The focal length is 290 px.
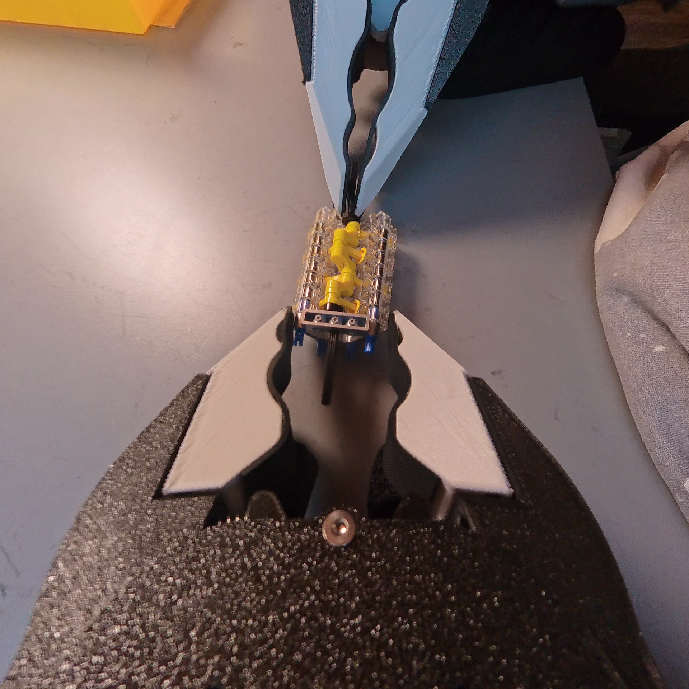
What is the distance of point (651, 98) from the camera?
26.6cm

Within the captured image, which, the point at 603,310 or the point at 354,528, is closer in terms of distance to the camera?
the point at 354,528

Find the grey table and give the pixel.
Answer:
(149, 261)

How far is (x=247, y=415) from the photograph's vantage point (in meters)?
0.079

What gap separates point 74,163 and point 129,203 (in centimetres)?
6.2

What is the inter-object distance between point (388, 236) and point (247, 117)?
0.537 ft

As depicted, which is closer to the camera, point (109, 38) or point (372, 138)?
point (372, 138)

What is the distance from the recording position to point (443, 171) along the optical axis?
0.659ft

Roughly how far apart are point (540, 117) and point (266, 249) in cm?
22.6

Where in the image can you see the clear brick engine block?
(345, 274)

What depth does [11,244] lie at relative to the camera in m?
0.188

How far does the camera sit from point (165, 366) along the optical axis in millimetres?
160

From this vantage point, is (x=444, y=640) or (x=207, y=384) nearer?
(x=444, y=640)

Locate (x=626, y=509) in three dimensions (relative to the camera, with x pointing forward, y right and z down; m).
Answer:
(0.133, 0.129, 0.076)

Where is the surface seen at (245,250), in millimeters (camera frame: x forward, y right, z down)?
(184, -63, -60)

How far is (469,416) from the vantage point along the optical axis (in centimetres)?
7.9

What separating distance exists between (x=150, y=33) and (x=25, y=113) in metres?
0.127

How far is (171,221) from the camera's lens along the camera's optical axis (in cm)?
19.2

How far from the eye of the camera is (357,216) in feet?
0.582
